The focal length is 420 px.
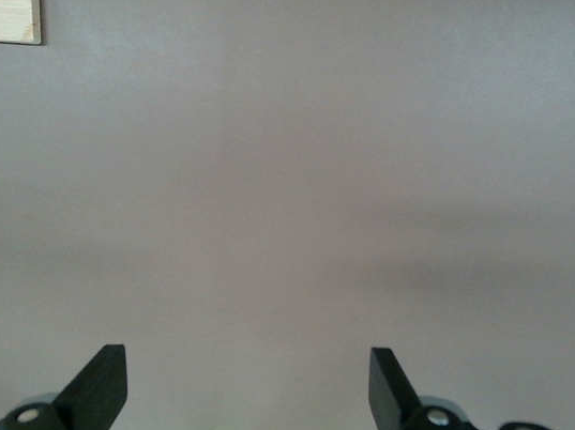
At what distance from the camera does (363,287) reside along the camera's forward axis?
601 mm

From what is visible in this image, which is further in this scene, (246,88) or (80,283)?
(80,283)

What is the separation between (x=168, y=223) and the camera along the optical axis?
57.9 cm

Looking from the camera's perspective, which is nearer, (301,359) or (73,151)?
(73,151)

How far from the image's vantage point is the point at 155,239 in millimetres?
585

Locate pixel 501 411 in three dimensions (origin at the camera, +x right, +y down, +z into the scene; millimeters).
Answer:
(331, 304, 649)

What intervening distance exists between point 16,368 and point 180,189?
39.5 cm

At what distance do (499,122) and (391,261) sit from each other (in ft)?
0.769

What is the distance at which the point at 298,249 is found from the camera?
23.16 inches

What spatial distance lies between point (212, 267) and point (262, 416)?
0.259 metres

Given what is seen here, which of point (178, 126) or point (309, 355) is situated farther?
point (309, 355)

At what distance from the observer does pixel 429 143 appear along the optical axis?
0.551m

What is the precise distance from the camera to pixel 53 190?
568 millimetres

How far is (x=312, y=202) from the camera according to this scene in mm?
571

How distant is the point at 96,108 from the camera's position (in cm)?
54.1

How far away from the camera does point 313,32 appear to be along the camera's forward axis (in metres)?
0.517

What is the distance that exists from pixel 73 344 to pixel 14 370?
0.358 ft

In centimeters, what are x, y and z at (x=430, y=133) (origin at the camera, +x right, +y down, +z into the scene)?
(19.0, -10.8, 54.8)

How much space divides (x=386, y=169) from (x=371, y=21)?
18.9 centimetres

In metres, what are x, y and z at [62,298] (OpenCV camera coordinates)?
(-0.334, 0.125, 0.609)

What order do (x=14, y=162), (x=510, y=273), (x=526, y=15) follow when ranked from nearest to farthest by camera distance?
(x=526, y=15)
(x=14, y=162)
(x=510, y=273)

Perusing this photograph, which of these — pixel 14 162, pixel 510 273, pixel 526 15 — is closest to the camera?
pixel 526 15

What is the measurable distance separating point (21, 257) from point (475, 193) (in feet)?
2.133
